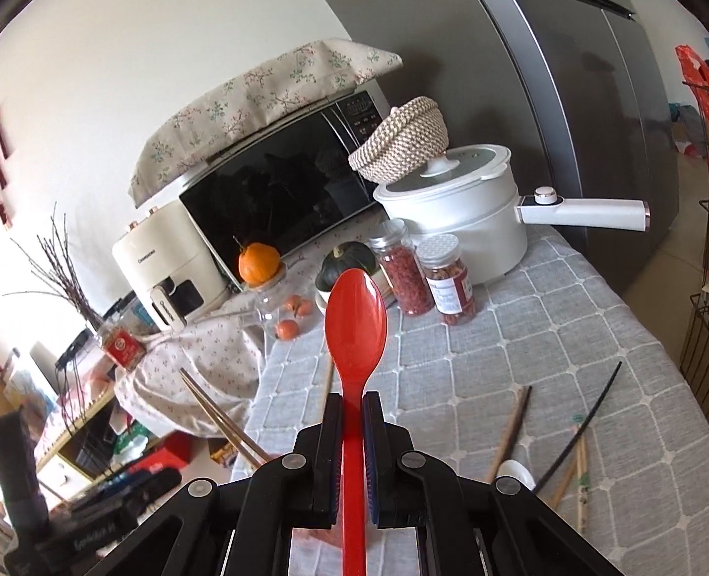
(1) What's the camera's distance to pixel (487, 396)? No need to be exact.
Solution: 30 centimetres.
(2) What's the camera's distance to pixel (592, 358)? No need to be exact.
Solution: 26 centimetres.
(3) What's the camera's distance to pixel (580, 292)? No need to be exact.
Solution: 34 centimetres.
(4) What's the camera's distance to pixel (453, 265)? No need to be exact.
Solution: 38 centimetres.
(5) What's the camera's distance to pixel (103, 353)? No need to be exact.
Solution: 78 centimetres.
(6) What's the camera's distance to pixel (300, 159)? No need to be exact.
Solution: 57 centimetres.
